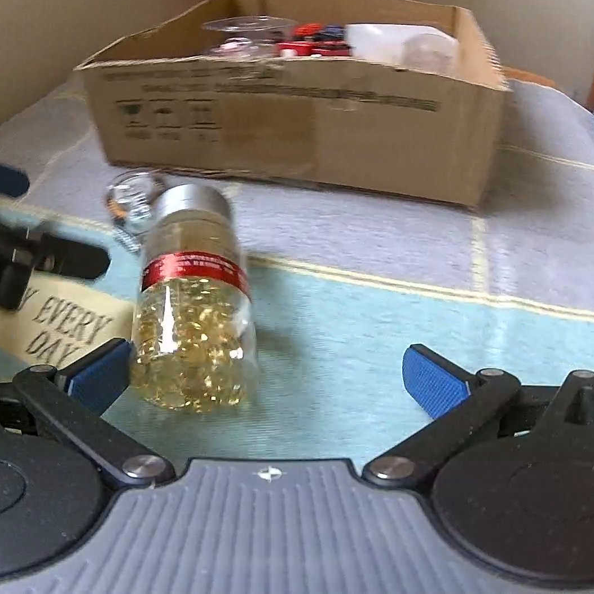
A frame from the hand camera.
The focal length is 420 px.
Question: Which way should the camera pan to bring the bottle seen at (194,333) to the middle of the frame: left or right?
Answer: left

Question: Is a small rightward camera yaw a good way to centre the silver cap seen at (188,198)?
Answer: no

